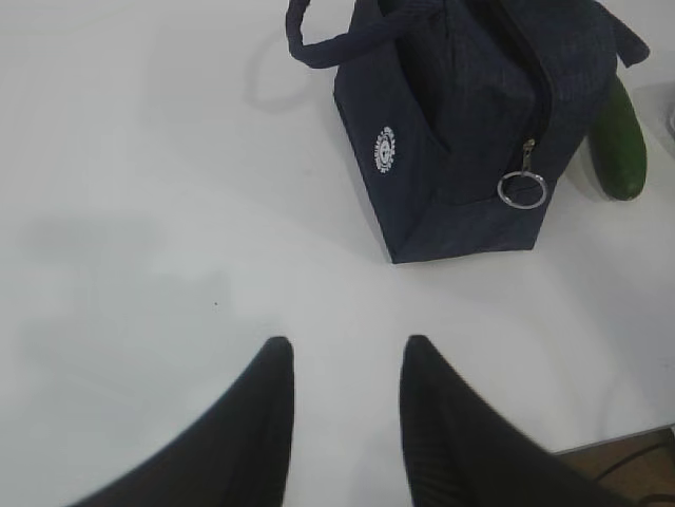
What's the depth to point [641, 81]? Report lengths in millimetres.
542 millimetres

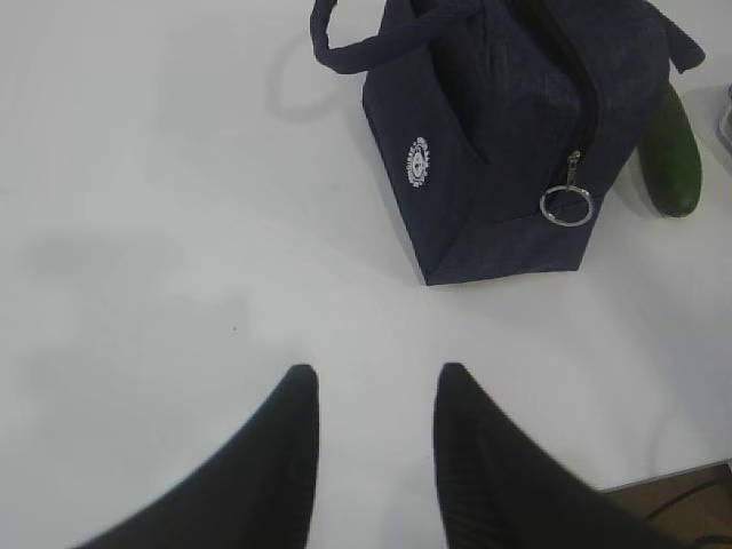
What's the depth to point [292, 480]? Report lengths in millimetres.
87 millimetres

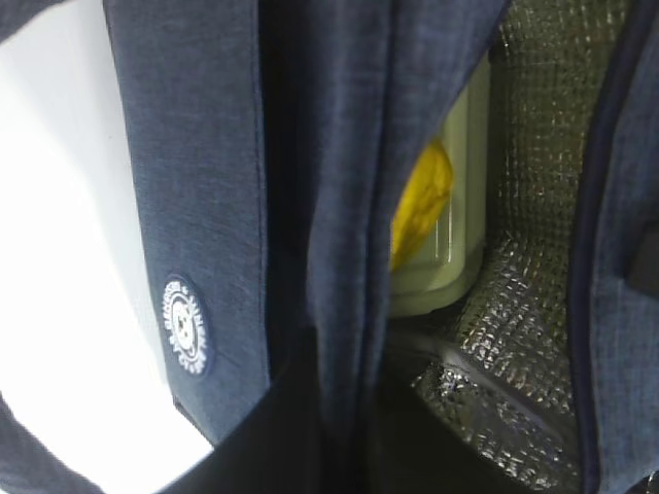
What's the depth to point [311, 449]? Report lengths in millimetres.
71 millimetres

